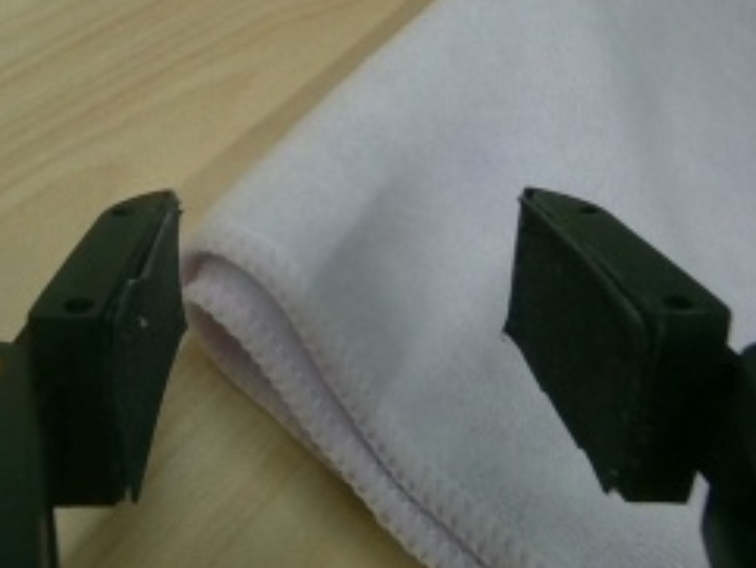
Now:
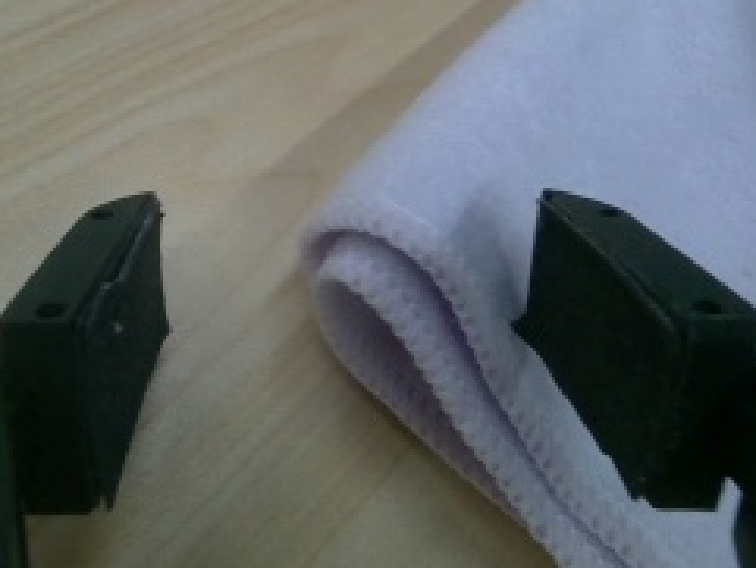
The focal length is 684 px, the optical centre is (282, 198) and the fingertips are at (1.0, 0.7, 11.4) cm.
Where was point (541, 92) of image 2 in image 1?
[404, 103]
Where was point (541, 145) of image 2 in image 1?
[401, 154]
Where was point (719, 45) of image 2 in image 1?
[591, 50]
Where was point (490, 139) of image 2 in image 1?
[344, 154]
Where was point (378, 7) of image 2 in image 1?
[282, 44]
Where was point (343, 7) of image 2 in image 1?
[248, 47]
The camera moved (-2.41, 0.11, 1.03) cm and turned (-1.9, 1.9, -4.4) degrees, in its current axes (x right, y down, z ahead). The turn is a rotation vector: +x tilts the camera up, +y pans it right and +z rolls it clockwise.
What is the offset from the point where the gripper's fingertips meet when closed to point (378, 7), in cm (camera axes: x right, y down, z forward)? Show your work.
Same point in image 1: (282, 44)
Lens distortion: small
Corrected for the turn = (282, 44) rotated by (1.9, -1.9, 4.4) degrees = (272, 20)
Parallax in x = 272 - 378 = -106 px
Pixels from centre = 272 - 282 = -10 px
Depth = (focal length × move right - pixels from centre × move ahead) / parallax = (684 × (-2.41) - (-10) × 1.03) / (-106) = (-1648.44 - (-10.3)) / (-106) = -1638.14 / (-106) = 15.5 cm
Right of the camera = (x - centre x) × depth / focal length = (378 - 282) × 15.5 / 684 = 2.2 cm
Down from the camera = (y - centre y) × depth / focal length = (7 - 198) × 15.5 / 684 = -4.3 cm
From the fingertips = (right, down, depth) - fingertips = (2.2, -4.3, 15.5) - (1.0, 0.7, 11.4) = (1.2, -5.0, 4.1) cm
Between the fingers? no
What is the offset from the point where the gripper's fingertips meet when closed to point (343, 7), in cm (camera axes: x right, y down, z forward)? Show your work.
Same point in image 1: (248, 47)
Lens distortion: small
Corrected for the turn = (248, 47) rotated by (1.9, -1.9, 4.4) degrees = (238, 20)
Parallax in x = 238 - 343 = -105 px
Pixels from centre = 238 - 282 = -44 px
Depth = (focal length × move right - pixels from centre × move ahead) / parallax = (684 × (-2.41) - (-44) × 1.03) / (-105) = (-1648.44 - (-45.32)) / (-105) = -1603.12 / (-105) = 15.3 cm
Right of the camera = (x - centre x) × depth / focal length = (343 - 282) × 15.3 / 684 = 1.4 cm
Down from the camera = (y - centre y) × depth / focal length = (7 - 198) × 15.3 / 684 = -4.3 cm
From the fingertips = (right, down, depth) - fingertips = (1.4, -4.3, 15.3) - (1.0, 0.7, 11.4) = (0.4, -5.0, 3.9) cm
Between the fingers? no
